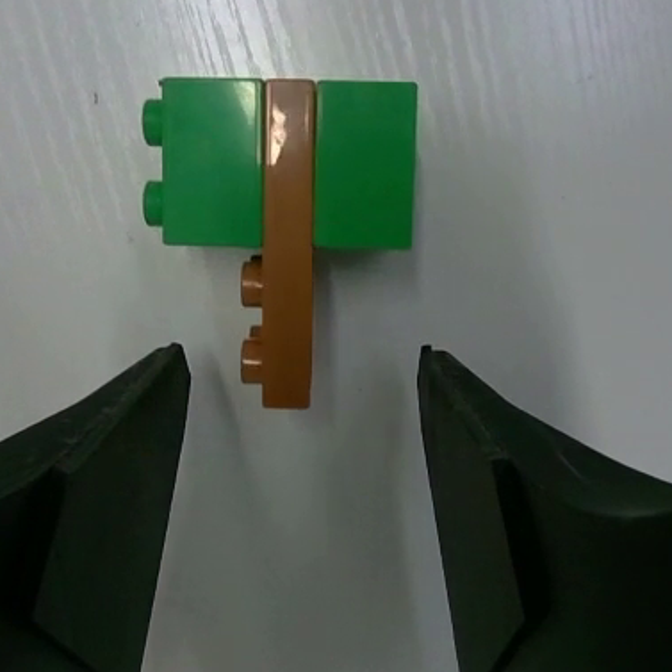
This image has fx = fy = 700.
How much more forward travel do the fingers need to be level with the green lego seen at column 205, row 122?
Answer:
Approximately 0.9 inches
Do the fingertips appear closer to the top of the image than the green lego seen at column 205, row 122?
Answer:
No
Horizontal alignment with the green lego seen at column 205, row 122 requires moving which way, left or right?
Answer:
Left
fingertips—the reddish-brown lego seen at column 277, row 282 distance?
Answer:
Approximately 1.1 inches
